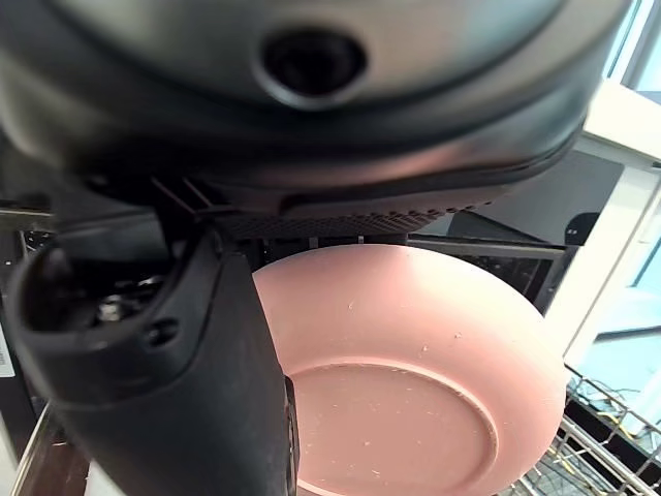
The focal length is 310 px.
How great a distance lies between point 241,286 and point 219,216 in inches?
0.62

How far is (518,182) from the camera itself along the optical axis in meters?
0.063

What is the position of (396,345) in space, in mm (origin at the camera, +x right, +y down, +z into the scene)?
(25, 32, 115)

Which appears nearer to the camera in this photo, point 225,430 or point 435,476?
point 225,430

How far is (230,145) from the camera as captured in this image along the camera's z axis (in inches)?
1.92

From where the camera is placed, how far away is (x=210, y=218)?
64mm

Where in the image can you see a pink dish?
(413, 383)

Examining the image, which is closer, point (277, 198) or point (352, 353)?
point (277, 198)

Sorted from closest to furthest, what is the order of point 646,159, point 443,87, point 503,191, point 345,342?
point 443,87, point 503,191, point 345,342, point 646,159

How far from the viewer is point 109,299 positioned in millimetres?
54

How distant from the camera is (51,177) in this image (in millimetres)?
52

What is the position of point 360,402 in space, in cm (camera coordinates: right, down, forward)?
(1.3, 5.7, 12.4)

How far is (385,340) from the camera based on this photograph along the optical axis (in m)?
0.115

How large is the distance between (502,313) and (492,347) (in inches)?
0.53

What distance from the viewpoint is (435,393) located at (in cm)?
12.2

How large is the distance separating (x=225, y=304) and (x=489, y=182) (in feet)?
0.188

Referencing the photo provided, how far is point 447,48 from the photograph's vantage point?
0.041m

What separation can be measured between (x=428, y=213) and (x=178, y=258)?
5.9 centimetres
